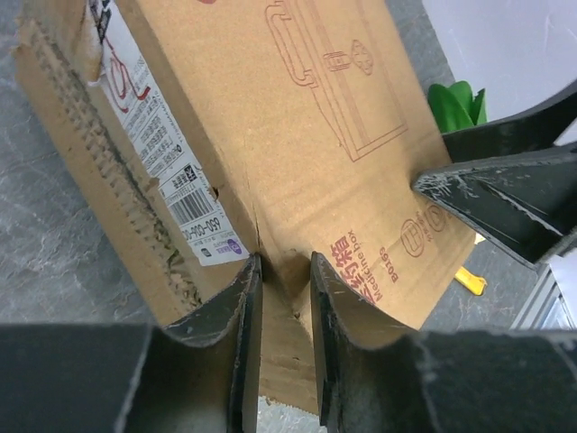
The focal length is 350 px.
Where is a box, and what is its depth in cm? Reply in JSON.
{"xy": [223, 131], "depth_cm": 13.7}
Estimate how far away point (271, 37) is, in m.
0.162
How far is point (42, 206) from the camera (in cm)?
27.0
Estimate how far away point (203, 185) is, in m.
0.149
